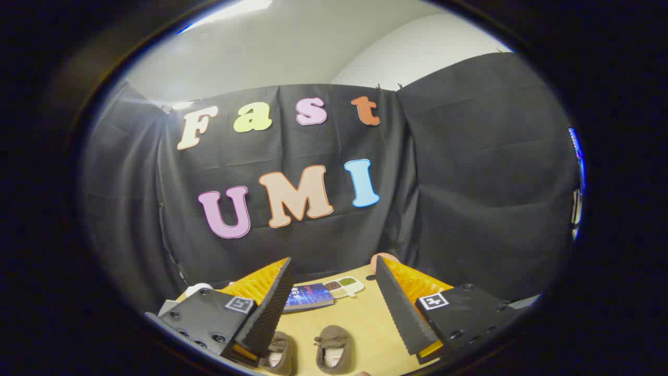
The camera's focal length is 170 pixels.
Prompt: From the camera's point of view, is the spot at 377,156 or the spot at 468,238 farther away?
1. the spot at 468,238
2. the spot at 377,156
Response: 2

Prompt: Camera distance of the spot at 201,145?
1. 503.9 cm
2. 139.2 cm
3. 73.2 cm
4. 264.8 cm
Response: 3

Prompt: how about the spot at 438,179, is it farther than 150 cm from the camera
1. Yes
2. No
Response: 2

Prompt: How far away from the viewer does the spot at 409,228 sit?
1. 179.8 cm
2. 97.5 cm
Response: 2

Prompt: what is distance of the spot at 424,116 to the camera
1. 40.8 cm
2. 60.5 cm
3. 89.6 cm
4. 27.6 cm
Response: 3

